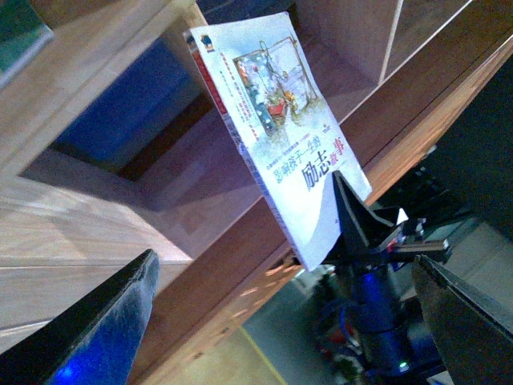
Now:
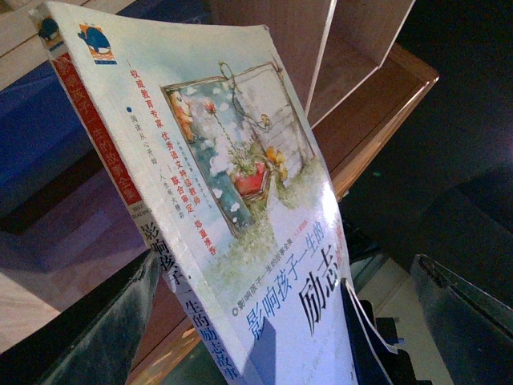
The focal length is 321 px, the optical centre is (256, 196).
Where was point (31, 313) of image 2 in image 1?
[152, 238]
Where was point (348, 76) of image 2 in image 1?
[436, 13]
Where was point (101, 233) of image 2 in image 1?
[197, 179]
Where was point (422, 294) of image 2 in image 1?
on the gripper
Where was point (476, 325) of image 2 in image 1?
on the gripper
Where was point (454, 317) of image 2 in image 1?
on the gripper
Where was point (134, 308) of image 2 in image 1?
on the gripper
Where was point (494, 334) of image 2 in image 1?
on the gripper
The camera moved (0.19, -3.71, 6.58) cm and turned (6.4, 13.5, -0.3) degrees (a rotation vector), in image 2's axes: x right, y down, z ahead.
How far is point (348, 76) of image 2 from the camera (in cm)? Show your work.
Same point in image 1: (436, 13)
Lens distortion: small
Without the rotation = (436, 13) rotated by (-6.4, -13.5, 0.3) degrees = (341, 72)
Parallax in x = 341 - 348 = -7 px, too small to triangulate
Estimated depth: about 87.8 cm
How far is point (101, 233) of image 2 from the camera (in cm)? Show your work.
Same point in image 1: (197, 179)
Lens distortion: small
Without the rotation = (197, 179) rotated by (-6.4, -13.5, 0.3) degrees = (114, 215)
Parallax in y = 215 - 233 = -18 px
Pixels from centre = 215 - 196 = 19 px
Depth = (focal length * move down - pixels from centre * move ahead) / parallax = (321 * (-3.71) - 19 * 6.58) / (-18) = (-1190.91 - 125.02) / (-18) = -1315.93 / (-18) = 73.1 cm
